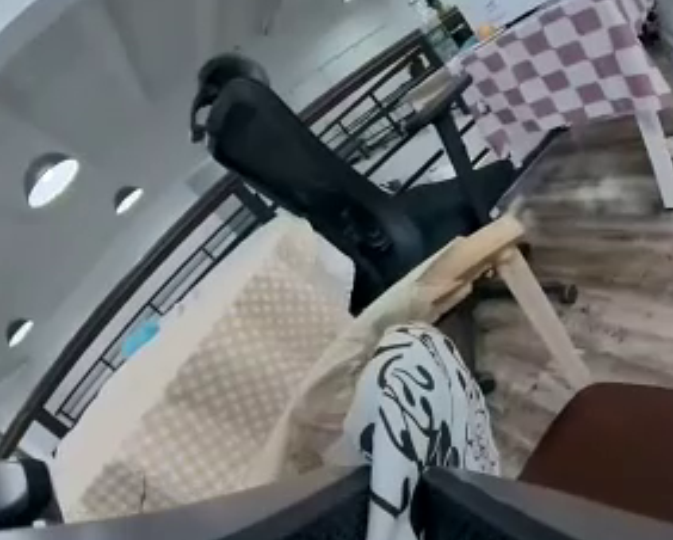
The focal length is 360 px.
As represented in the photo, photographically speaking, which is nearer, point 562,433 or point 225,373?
point 562,433

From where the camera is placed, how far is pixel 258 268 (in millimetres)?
593

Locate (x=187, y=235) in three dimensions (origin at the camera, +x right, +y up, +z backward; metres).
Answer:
(-0.634, 0.149, -1.518)

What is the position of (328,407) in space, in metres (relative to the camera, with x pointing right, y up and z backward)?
(-0.009, -0.115, -0.292)

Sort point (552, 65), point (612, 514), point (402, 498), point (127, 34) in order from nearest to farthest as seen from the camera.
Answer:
point (612, 514)
point (402, 498)
point (552, 65)
point (127, 34)

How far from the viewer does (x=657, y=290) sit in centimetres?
77.0

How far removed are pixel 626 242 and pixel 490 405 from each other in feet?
2.367

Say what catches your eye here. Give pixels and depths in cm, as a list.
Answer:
- cloth (409, 409): 10.4 cm
- black office chair (323, 194): 88.2 cm
- checked table (552, 51): 86.7 cm

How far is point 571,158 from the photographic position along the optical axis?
161.8cm

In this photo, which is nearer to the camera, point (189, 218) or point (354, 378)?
point (354, 378)

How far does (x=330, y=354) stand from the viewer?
0.306m

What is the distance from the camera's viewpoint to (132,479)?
41.0 centimetres

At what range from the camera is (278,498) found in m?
0.078

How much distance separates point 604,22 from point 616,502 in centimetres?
107.3

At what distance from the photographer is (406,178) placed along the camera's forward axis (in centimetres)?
192.0

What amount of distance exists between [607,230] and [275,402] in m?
1.251

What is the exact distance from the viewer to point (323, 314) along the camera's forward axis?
2.054 feet

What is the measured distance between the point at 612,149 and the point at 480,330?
1178mm
